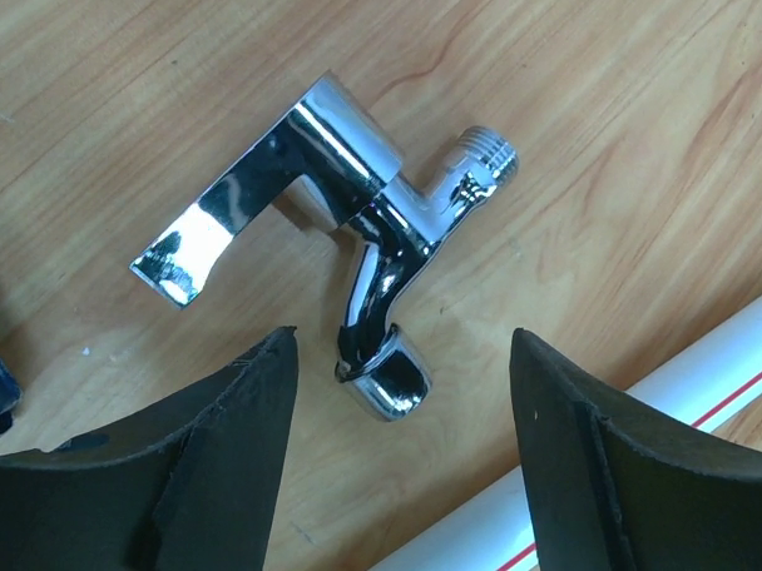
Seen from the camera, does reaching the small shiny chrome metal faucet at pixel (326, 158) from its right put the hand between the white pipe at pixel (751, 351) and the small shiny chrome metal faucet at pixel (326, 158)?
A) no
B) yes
B
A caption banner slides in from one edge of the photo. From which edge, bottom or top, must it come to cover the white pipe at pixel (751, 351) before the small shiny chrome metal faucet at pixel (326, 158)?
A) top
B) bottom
B
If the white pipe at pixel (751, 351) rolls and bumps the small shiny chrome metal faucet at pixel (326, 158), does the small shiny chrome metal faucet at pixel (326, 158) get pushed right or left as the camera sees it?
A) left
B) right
A
